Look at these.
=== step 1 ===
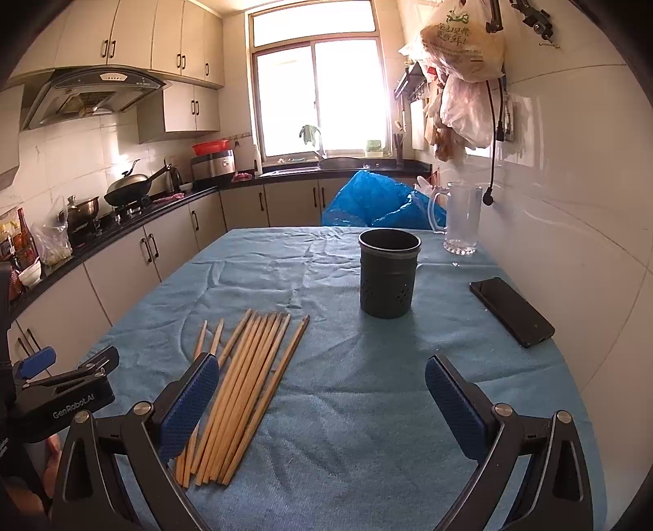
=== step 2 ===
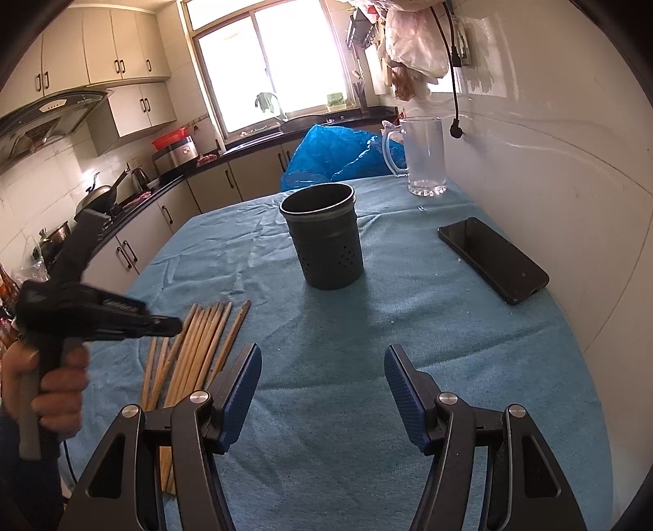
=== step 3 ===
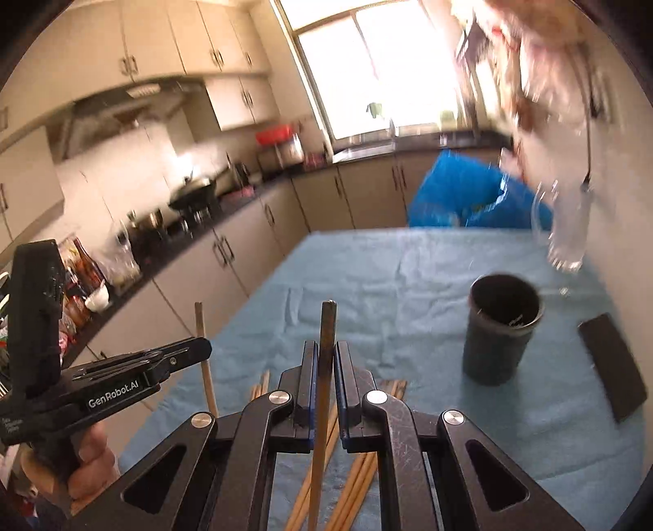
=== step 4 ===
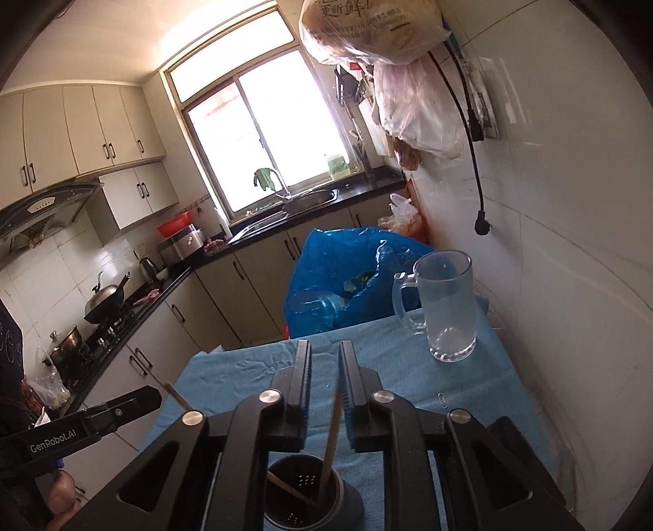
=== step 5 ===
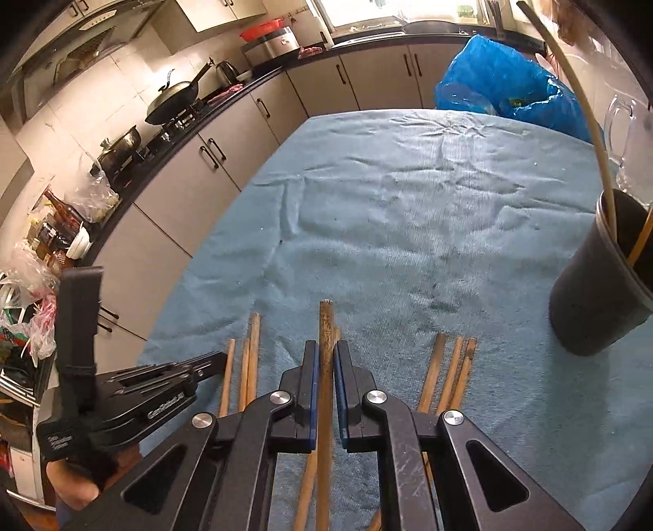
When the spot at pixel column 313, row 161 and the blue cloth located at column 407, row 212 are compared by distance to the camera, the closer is the blue cloth located at column 407, row 212.
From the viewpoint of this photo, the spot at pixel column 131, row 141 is 0.69 metres away.
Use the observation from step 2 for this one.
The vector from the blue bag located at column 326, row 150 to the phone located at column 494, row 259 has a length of 0.68 metres.
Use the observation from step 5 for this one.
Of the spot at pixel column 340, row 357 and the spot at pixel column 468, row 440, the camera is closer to the spot at pixel column 468, row 440.
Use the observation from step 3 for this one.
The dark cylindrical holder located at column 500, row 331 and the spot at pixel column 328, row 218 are 1.62 metres apart.
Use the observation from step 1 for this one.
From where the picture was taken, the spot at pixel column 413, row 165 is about 1.63 metres away.
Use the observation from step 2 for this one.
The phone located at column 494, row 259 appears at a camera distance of 0.25 metres.
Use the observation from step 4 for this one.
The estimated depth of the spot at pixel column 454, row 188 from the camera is 0.58 metres.
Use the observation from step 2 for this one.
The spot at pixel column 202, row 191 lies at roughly 1.53 metres from the camera.
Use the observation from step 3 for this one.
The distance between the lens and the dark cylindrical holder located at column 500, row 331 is 0.17 metres.
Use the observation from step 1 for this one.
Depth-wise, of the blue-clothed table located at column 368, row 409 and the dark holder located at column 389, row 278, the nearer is the blue-clothed table.
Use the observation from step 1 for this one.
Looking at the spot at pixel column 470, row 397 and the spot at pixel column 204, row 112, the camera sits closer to the spot at pixel column 470, row 397.
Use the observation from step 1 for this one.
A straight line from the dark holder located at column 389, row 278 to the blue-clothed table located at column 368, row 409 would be 0.16 metres long.
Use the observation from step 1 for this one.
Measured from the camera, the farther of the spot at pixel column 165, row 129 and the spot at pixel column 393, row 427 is the spot at pixel column 165, row 129.
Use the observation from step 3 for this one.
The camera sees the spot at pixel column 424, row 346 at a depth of 0.30 metres.
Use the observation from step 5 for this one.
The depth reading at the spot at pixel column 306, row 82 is 1.12 metres.
